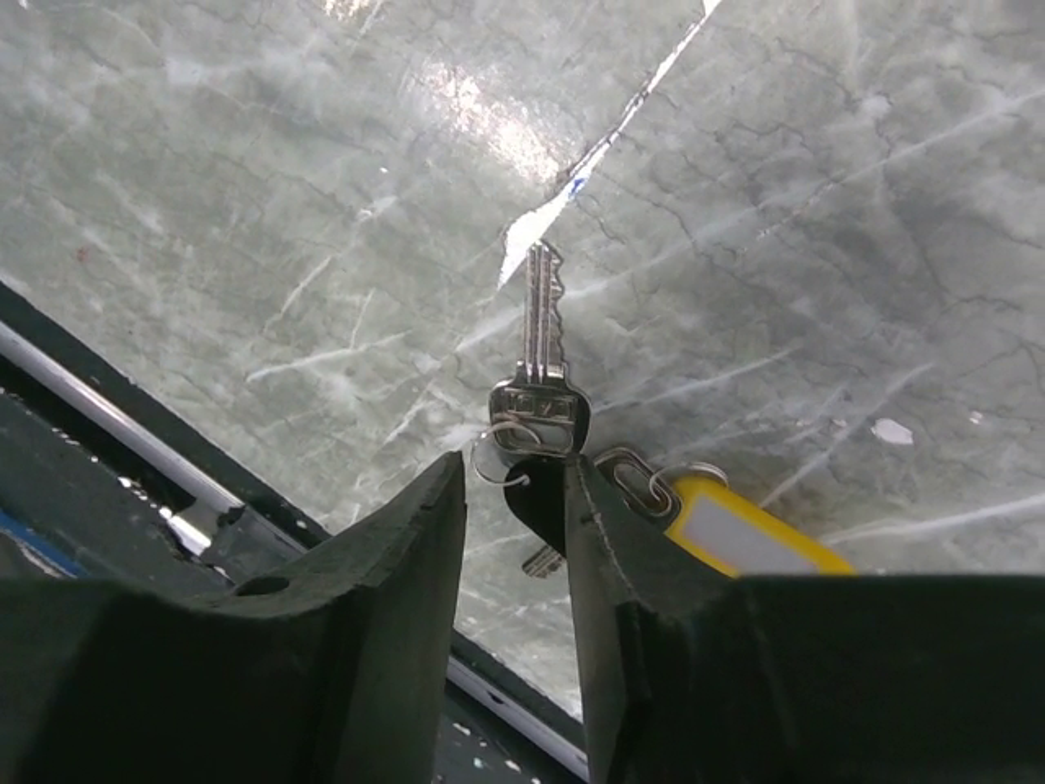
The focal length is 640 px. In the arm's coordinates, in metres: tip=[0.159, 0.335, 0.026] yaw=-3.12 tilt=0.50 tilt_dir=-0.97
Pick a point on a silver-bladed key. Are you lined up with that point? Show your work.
Silver-bladed key: pixel (539, 399)
Where the gripper would land: (520, 454)
Error right in the image ≈ 0.003 m
Error up in the image ≈ 0.014 m
Image right, in the arm's axes = (cos(yaw), sin(yaw)) = (cos(-3.12), sin(-3.12)) = (-1.000, -0.022)
Image up, in the arm's axes = (-sin(yaw), cos(yaw)) = (0.022, -1.000)
Move = error right × image right + error up × image up = 0.003 × (-1.000, -0.022) + 0.014 × (0.022, -1.000) = (-0.003, -0.014) m
New position = tip + move = (0.159, 0.335) + (-0.003, -0.014) = (0.156, 0.321) m
Length of the move = √((-0.003)² + (-0.014)²) = 0.014 m
Lined up (within 0.02 m)? 0.014 < 0.02, so yes
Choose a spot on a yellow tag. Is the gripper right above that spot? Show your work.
Yellow tag: pixel (720, 526)
Where the gripper would land: (520, 454)
Error right in the image ≈ 0.048 m
Error up in the image ≈ -0.012 m
Image right, in the arm's axes = (cos(yaw), sin(yaw)) = (cos(-3.12), sin(-3.12)) = (-1.000, -0.022)
Image up, in the arm's axes = (-sin(yaw), cos(yaw)) = (0.022, -1.000)
Move = error right × image right + error up × image up = 0.048 × (-1.000, -0.022) + (-0.012) × (0.022, -1.000) = (-0.048, 0.011) m
New position = tip + move = (0.159, 0.335) + (-0.048, 0.011) = (0.111, 0.346) m
Length of the move = √((-0.048)² + 0.011²) = 0.049 m
Lined up (within 0.02 m)? 0.049 ≥ 0.02, so no
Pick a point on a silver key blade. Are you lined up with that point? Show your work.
Silver key blade: pixel (542, 363)
Where the gripper would land: (520, 454)
Error right in the image ≈ 0.003 m
Error up in the image ≈ 0.022 m
Image right, in the arm's axes = (cos(yaw), sin(yaw)) = (cos(-3.12), sin(-3.12)) = (-1.000, -0.022)
Image up, in the arm's axes = (-sin(yaw), cos(yaw)) = (0.022, -1.000)
Move = error right × image right + error up × image up = 0.003 × (-1.000, -0.022) + 0.022 × (0.022, -1.000) = (-0.003, -0.022) m
New position = tip + move = (0.159, 0.335) + (-0.003, -0.022) = (0.156, 0.313) m
Length of the move = √((-0.003)² + (-0.022)²) = 0.022 m
Lined up (within 0.02 m)? 0.022 ≥ 0.02, so no
